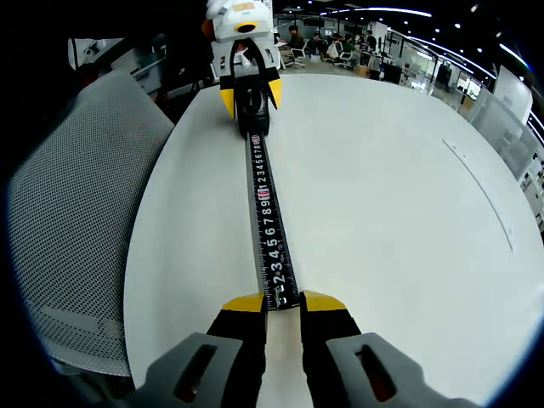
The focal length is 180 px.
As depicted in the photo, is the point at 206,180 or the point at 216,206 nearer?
the point at 216,206

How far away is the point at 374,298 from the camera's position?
11.9 centimetres

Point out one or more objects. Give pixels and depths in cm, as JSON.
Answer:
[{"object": "case", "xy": [252, 105], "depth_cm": 21.3}]

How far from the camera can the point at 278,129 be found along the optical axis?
0.850ft

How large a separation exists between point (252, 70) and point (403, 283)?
1.107m

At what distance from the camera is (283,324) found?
4.48 inches

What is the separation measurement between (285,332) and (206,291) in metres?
0.070

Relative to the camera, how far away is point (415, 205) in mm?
169

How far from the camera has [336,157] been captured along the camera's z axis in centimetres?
21.6

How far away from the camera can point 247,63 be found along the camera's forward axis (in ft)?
2.884

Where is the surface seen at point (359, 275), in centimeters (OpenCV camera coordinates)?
(6.6, 5.5, 13.2)

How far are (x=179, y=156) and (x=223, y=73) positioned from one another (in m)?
0.143

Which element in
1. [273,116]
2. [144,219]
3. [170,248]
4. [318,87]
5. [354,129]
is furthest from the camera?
[318,87]

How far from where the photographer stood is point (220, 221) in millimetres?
169

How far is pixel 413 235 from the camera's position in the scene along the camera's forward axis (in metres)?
0.148

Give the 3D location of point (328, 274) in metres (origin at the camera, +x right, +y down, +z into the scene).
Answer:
(0.040, 0.053, 0.135)

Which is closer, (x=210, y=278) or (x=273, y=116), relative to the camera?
(x=210, y=278)

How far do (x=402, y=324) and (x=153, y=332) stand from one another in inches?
8.51
